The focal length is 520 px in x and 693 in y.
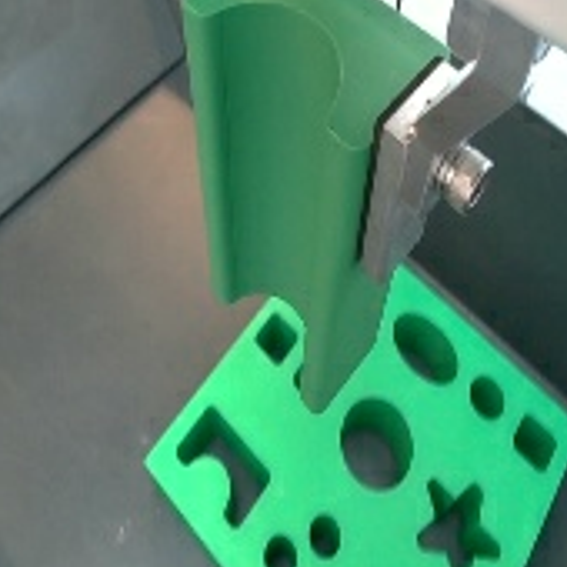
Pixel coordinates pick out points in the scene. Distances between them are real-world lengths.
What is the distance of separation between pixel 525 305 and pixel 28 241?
46.0cm

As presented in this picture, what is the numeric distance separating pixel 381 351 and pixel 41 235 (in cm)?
33.7

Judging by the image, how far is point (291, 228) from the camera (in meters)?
0.17

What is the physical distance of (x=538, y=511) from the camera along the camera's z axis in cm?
36.8

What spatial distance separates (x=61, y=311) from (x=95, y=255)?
0.170 ft

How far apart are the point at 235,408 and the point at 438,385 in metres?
0.18

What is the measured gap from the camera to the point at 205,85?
0.14m

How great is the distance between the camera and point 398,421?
40.3 centimetres

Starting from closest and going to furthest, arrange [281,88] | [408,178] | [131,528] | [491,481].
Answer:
[408,178] < [281,88] < [491,481] < [131,528]

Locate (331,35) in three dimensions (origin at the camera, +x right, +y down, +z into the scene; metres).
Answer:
(0.011, -0.044, 0.121)

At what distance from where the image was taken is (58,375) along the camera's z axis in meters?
0.45

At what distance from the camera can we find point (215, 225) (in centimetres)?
17.7

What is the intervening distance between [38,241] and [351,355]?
1.371 ft

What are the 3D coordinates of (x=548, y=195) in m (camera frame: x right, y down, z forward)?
(0.197, -0.049, 0.386)

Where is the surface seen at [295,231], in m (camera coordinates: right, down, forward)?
(0.004, -0.013, 0.172)

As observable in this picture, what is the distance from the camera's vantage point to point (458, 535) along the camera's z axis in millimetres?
403

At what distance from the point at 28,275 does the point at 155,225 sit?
123mm

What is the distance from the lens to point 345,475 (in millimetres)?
374

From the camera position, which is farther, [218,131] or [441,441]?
[441,441]

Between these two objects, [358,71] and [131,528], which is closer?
[358,71]

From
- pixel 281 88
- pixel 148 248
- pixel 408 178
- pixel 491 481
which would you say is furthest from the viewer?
pixel 148 248

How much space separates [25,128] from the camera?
0.51m

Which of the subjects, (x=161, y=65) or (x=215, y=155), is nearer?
(x=215, y=155)
